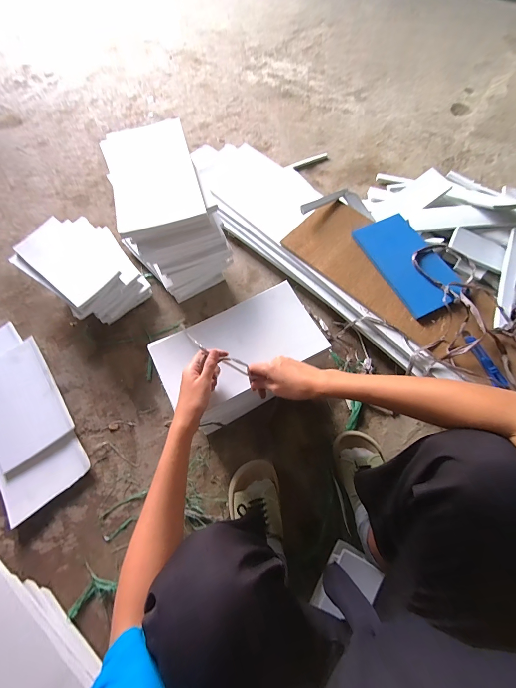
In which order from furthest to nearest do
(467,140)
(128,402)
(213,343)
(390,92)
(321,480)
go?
(390,92) → (467,140) → (128,402) → (321,480) → (213,343)

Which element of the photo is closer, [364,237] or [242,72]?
[364,237]

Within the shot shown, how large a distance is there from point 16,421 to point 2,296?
413 millimetres

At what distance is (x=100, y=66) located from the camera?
135.1cm

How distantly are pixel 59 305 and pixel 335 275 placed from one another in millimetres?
777

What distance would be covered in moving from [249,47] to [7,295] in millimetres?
1521

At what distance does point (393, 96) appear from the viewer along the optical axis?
119.2cm

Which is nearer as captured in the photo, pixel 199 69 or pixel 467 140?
pixel 467 140

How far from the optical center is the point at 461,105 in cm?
113.7

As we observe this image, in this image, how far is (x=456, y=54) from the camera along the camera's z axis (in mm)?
1317

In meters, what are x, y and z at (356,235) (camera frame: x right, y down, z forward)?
(0.263, -0.292, 0.776)

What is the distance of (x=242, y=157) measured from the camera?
3.046 feet

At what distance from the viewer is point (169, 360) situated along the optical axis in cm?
49.7

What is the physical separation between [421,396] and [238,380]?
26.5cm

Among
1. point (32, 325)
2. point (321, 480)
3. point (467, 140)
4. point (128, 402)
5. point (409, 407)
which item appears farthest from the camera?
point (467, 140)

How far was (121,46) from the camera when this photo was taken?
4.686 feet

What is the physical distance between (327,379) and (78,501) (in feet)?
1.96

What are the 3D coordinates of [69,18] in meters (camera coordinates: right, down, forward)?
(-1.012, -1.754, 1.559)

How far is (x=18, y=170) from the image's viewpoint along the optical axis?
1.07 metres

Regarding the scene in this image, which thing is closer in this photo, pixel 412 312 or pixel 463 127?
pixel 412 312

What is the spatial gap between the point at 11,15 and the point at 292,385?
2.53 meters

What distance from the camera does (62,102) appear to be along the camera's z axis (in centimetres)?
124.2

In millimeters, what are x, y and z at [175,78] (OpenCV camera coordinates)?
(-364, -1173, 1279)
